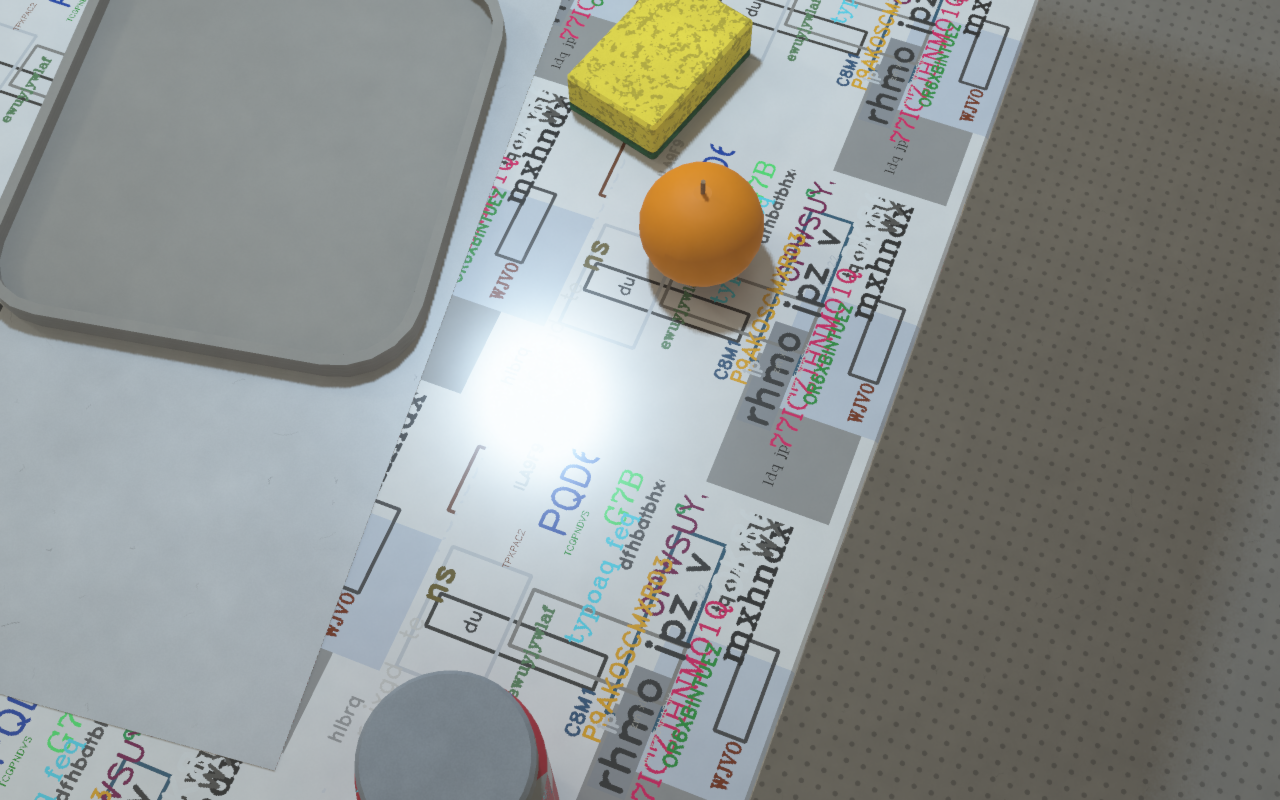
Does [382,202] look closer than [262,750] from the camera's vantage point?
No

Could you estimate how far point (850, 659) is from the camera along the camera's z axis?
5.082 feet

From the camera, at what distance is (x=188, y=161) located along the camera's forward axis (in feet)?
2.970

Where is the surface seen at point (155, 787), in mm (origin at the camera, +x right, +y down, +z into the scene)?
(-230, 184, 754)

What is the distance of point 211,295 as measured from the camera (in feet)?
2.844

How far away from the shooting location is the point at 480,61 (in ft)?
3.064

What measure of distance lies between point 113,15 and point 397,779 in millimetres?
550

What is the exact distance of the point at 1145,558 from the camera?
159.1 cm

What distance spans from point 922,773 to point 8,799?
3.123ft

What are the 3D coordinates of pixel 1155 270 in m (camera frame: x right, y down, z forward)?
(0.563, -0.142, 1.736)

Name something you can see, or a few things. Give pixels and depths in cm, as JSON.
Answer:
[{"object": "sponge", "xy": [659, 69], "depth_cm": 89.6}]

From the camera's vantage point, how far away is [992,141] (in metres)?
1.813

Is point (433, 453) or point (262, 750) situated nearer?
point (262, 750)

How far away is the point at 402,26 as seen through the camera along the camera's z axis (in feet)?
3.103

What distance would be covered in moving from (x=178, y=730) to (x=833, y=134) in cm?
48.0

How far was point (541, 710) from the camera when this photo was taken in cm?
76.8

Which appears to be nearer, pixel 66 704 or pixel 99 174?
pixel 66 704

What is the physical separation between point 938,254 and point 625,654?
28.5cm
